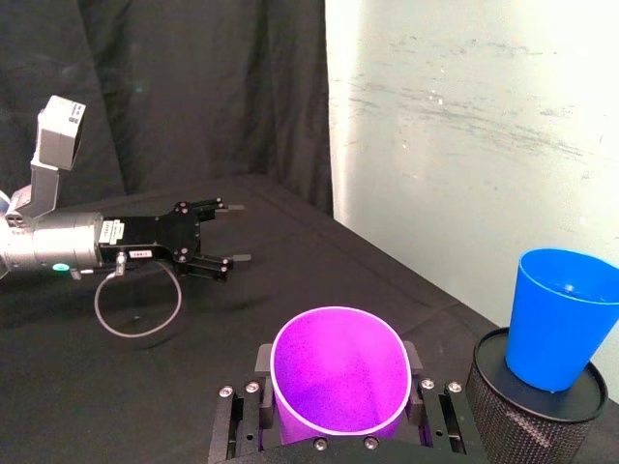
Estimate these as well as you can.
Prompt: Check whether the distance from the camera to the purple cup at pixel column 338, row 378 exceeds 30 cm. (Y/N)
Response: N

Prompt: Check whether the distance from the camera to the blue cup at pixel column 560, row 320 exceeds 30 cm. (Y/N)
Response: N

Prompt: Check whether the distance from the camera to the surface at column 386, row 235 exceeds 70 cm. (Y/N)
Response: Y

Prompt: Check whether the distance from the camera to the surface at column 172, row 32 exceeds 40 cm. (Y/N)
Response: Y

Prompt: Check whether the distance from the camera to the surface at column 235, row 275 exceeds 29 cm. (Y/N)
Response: Y

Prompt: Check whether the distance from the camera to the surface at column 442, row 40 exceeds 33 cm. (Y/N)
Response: Y

